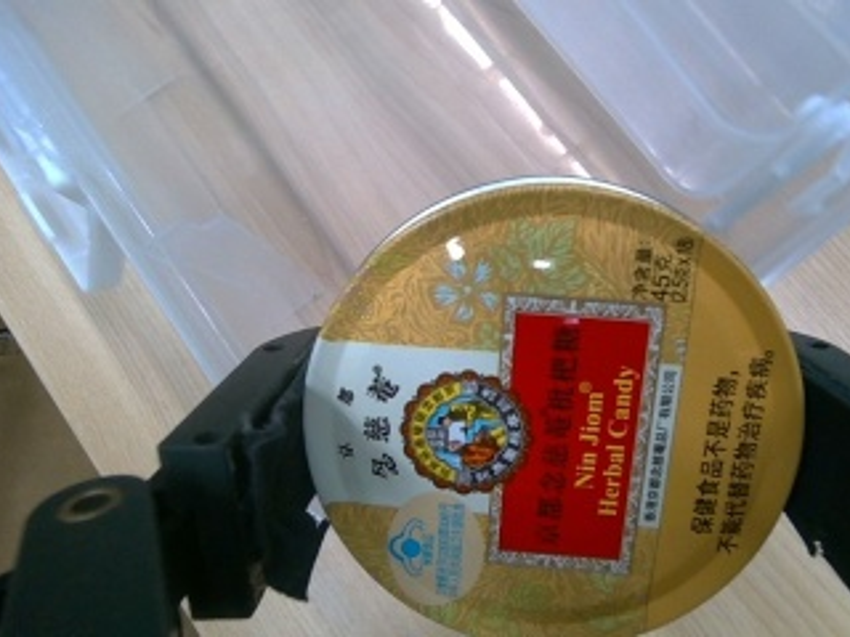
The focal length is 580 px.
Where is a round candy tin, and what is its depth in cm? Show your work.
Position in the image: (553, 399)
Edge pixels: (306, 407), (800, 407)
Size in the image = 800 - 306 = 494 px
Actual size ≈ 5.9 cm
Distance = focal length * actual size / size in the image = 580 * 5.9 / 494 = 6.9 cm
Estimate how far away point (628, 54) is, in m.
0.26
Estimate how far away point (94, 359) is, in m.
0.24
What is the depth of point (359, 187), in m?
0.25
